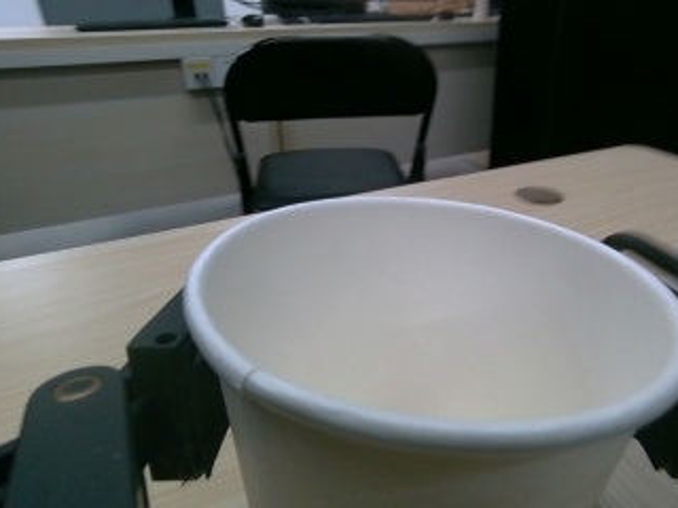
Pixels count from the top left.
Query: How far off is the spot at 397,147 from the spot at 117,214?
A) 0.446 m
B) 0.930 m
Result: B) 0.930 m
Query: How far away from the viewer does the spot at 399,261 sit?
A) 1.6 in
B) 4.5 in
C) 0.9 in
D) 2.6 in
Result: B) 4.5 in
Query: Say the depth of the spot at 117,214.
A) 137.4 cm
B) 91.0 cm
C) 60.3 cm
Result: A) 137.4 cm
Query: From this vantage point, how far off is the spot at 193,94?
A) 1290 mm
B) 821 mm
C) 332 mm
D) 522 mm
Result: A) 1290 mm
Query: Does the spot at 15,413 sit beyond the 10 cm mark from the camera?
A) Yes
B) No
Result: A) Yes
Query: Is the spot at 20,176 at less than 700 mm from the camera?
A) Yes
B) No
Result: B) No
